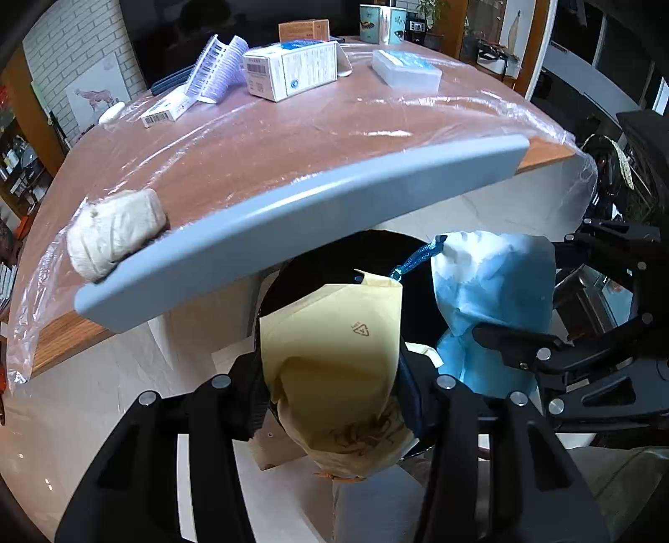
[INFO] the long grey bar at pixel <301, 212> distance from viewpoint: 10.2 cm
[INFO] the blue wrapper at pixel <492, 283> camera depth: 11.6 cm
[INFO] the white crumpled wad at pixel <112, 229> distance from lens: 7.6 cm
[INFO] estimated depth of the wooden table at pixel <292, 125>: 15.9 cm
[INFO] estimated depth of the white box at pixel <288, 71>: 16.3 cm
[INFO] depth of the crumpled yellow wrapper at pixel <334, 343>: 8.4 cm
[INFO] viewer distance to the black bin at pixel <288, 279>: 25.6 cm
[INFO] camera-to-small carton at pixel <168, 108> distance: 17.5 cm
